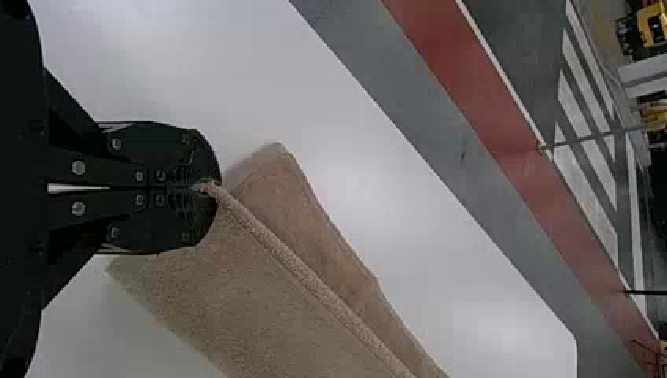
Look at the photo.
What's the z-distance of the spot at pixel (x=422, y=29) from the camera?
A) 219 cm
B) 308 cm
A)

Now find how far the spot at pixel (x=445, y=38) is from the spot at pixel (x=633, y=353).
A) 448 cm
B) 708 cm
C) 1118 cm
A)

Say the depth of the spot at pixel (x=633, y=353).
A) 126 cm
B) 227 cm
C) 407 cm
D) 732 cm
C)

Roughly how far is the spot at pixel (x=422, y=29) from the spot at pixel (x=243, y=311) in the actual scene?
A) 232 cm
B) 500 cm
A)

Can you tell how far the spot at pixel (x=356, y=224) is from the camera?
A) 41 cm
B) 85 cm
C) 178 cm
A)

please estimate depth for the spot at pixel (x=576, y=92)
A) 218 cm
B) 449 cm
B)

